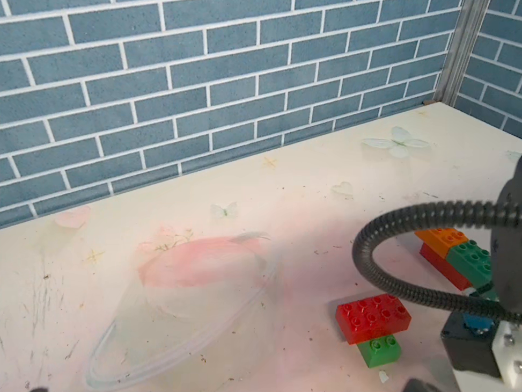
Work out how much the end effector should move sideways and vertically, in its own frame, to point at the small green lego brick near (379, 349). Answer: Right 14.4 centimeters, then down 20.1 centimeters
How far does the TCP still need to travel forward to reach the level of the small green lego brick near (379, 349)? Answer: 18.1 centimeters
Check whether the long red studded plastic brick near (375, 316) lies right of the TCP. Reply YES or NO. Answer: YES
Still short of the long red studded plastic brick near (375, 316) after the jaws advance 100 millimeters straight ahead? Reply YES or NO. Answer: YES
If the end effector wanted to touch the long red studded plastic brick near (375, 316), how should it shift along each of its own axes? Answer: Right 14.3 centimeters, then down 17.9 centimeters, then forward 19.9 centimeters
